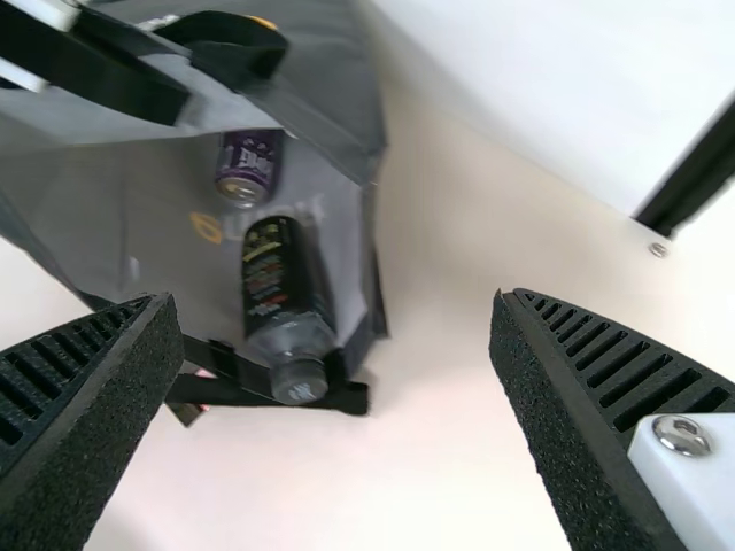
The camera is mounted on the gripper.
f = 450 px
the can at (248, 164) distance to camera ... 441 mm
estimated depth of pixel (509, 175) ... 491 mm
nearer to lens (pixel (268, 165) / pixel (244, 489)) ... Pixel (244, 489)
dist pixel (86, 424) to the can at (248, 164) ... 398 mm
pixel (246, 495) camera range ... 363 mm
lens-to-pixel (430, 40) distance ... 475 mm
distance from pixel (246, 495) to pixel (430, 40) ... 471 mm
